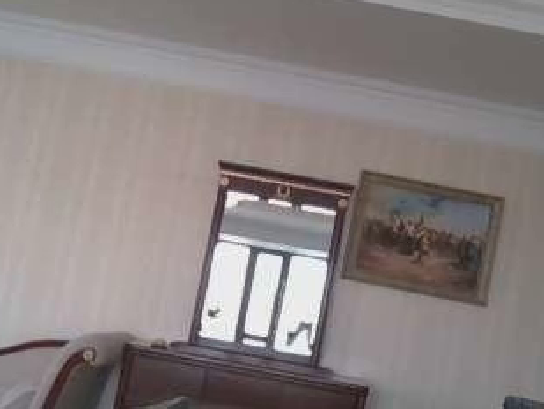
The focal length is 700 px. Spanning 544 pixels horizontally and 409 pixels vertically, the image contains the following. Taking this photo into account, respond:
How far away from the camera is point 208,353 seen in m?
3.393

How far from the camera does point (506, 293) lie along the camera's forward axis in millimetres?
3617

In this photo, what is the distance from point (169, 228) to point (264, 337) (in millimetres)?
765

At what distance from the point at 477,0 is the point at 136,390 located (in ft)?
7.445

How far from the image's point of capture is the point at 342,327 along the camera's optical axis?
3.604 m

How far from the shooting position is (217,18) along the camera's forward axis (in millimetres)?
3369

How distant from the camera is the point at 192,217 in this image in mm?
3718

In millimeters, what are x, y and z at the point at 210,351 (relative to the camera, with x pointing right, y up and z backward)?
(-302, -727, -3408)

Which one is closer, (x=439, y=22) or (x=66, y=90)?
(x=439, y=22)

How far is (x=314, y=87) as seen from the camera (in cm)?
379.9

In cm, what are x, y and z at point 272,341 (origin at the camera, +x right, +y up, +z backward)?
(0.2, -71.6, -360.8)

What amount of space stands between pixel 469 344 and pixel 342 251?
0.833 m

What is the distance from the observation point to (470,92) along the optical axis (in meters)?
3.672

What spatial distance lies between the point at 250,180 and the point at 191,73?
2.203 feet

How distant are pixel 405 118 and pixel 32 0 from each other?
1.997 metres

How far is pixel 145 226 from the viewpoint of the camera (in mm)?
3716

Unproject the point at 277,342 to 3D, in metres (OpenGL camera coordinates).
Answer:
(0.030, -0.726, -3.606)

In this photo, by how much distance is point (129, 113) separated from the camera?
3.804 metres

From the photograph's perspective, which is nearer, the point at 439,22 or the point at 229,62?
the point at 439,22

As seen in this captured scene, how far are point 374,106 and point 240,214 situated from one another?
928 millimetres
